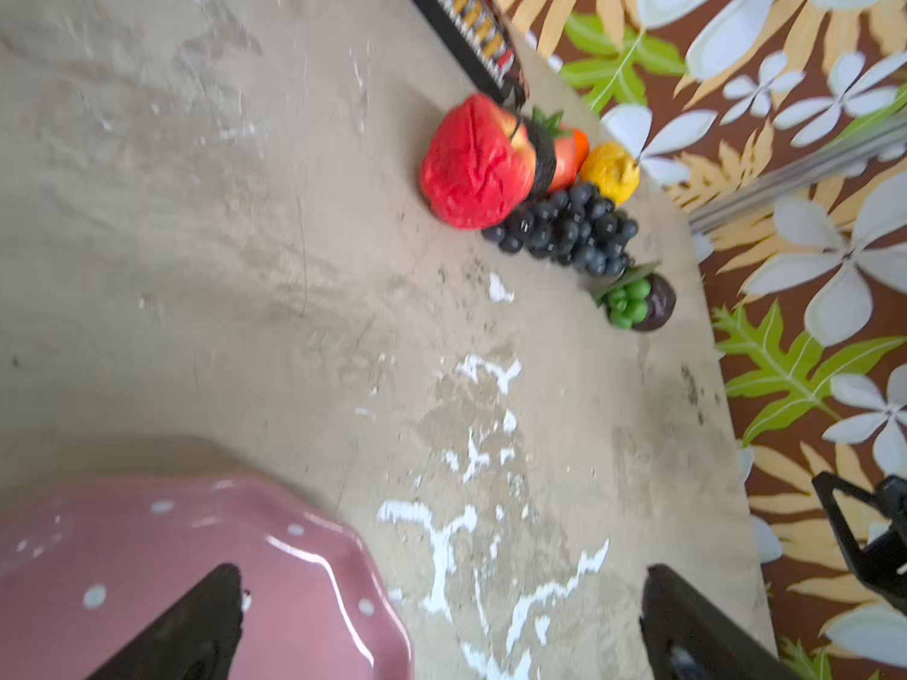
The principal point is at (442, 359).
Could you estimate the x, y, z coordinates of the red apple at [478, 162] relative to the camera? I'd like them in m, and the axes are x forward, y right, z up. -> (0.248, 0.023, 0.112)
